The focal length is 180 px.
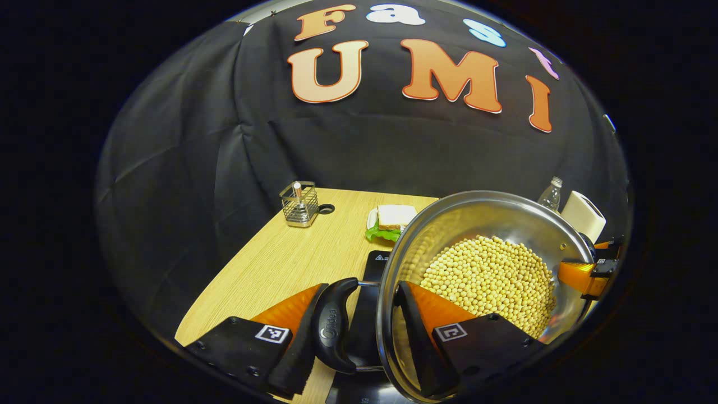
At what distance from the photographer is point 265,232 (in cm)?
43.8

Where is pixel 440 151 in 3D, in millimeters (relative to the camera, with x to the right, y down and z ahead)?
(264, -190, 514)

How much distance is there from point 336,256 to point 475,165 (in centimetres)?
53.9

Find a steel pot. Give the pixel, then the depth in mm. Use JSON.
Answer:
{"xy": [476, 216], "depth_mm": 182}

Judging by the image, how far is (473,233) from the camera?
19.1cm

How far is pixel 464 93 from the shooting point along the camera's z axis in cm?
36.4

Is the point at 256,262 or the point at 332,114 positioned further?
the point at 332,114

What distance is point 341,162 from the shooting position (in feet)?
2.095

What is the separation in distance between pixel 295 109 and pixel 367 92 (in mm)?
263

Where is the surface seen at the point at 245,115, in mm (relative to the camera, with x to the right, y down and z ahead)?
(-467, -414, 552)

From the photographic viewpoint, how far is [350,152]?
60.5 cm

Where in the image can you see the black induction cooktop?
(372, 269)

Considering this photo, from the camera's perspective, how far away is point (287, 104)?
521 millimetres

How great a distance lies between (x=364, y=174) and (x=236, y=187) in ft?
1.817

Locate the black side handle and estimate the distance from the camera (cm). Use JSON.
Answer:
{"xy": [334, 325], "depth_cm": 7.6}

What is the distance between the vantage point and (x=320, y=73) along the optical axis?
0.430 meters

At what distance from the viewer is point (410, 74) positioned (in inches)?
14.78

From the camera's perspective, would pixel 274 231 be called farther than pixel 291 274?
Yes

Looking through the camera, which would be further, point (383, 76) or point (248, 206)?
point (248, 206)

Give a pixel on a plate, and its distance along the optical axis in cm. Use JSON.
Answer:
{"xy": [372, 219], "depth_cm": 45.5}

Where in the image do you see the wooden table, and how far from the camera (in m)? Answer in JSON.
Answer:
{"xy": [281, 263], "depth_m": 0.343}

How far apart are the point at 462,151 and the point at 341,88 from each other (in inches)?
17.65

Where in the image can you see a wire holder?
[300,205]
